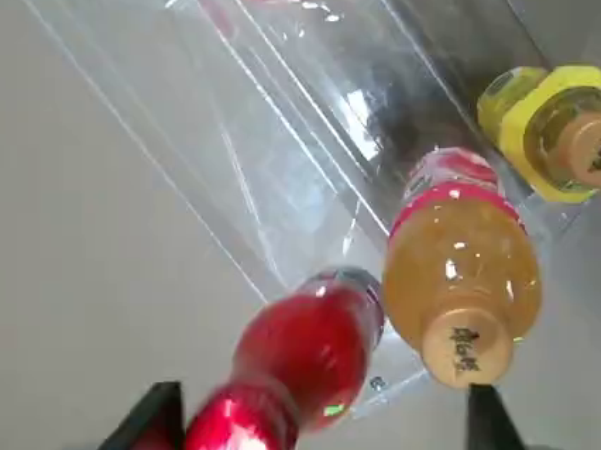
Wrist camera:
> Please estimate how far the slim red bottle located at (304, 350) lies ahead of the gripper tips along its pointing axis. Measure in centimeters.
1.8 centimeters
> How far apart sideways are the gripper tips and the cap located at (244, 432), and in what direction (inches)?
left 0.7 inches
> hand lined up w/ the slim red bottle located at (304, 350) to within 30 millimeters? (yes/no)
yes
